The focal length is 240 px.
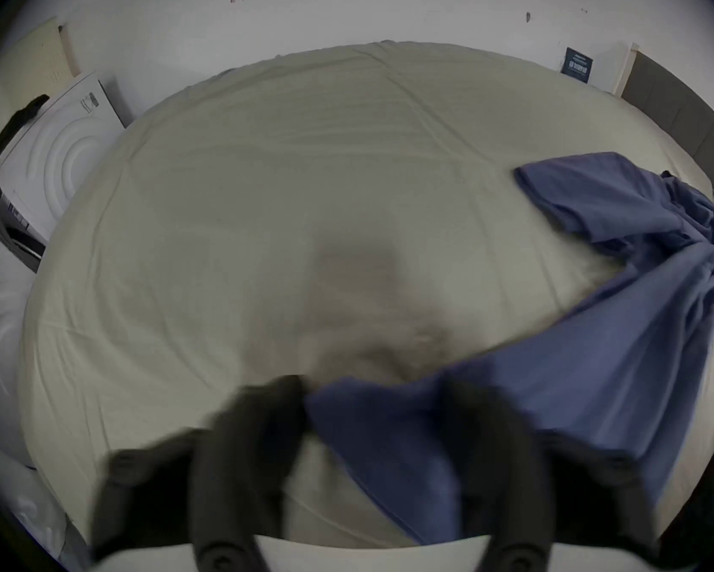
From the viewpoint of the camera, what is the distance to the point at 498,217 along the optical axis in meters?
0.161

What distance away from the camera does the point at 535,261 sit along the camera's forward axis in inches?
5.61

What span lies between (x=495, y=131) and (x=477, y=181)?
0.382ft

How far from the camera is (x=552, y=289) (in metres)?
0.132

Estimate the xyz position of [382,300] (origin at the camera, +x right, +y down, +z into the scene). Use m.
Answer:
(0.015, 0.008, 0.142)

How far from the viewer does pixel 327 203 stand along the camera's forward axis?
0.594 ft

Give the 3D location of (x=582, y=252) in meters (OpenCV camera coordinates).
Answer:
(0.186, -0.025, 0.141)

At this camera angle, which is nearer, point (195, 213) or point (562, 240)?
point (562, 240)

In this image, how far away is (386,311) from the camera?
13.9 cm

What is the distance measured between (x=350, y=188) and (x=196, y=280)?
0.468ft

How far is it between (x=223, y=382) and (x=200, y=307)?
0.058m

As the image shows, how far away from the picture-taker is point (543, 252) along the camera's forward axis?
145mm

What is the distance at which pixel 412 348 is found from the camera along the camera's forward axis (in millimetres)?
129

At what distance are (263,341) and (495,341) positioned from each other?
13.8cm

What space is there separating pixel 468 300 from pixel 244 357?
14.0 cm

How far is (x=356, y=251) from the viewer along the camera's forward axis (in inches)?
6.23

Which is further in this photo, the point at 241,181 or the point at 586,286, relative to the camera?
the point at 241,181

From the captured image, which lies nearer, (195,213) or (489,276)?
(489,276)

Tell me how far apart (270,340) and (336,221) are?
0.094 metres

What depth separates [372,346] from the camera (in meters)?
0.131

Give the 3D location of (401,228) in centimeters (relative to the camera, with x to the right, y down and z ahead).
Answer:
(3.1, -4.0, 16.3)
